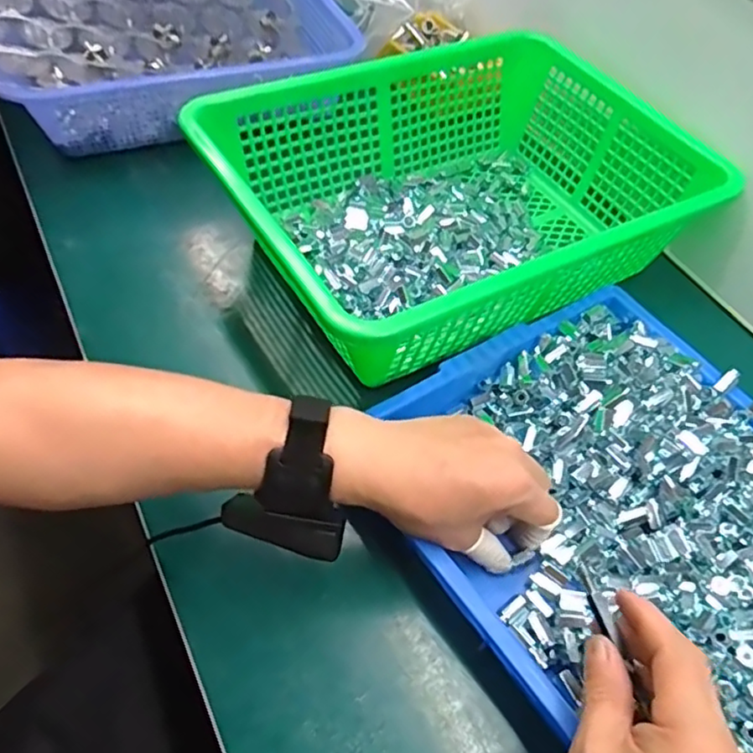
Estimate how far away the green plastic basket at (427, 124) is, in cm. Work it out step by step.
Edges: (323, 335), (724, 158)
Physical span: about 39.5 cm
Apparent span = sqrt((724 - 323)^2 + (335 - 158)^2) = 438 px
Focal length: about 620 px
Distance = focal length * physical span / apparent span = 620 * 39.5 / 438 = 55.9 cm
